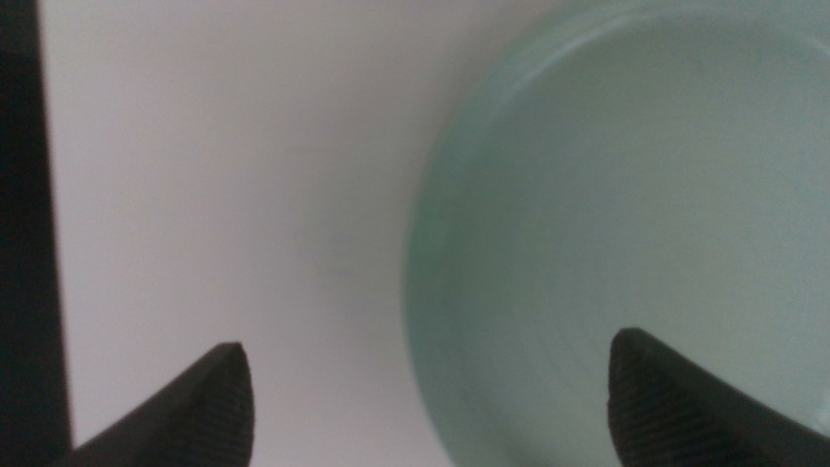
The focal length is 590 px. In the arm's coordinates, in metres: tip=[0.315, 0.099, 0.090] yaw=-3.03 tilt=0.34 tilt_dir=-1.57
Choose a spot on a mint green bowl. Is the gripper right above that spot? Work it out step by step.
Mint green bowl: pixel (624, 205)
Where the gripper would land: (425, 316)
Offset right in the image: about 0.064 m
Offset up in the image: about 0.032 m
Image right, in the arm's axes = (cos(yaw), sin(yaw)) = (cos(-3.03), sin(-3.03)) = (-0.994, -0.111)
Image up, in the arm's axes = (-sin(yaw), cos(yaw)) = (0.111, -0.994)
Move = offset right * image right + offset up * image up = 0.064 * (-0.994, -0.111) + 0.032 * (0.111, -0.994) = (-0.060, -0.039) m
Goal = tip + move = (0.315, 0.099) + (-0.060, -0.039) = (0.255, 0.060) m
Distance to move = sqrt((-0.060)^2 + (-0.039)^2) = 0.072 m
Lined up (within 0.02 m)? 0.072 >= 0.02, so no
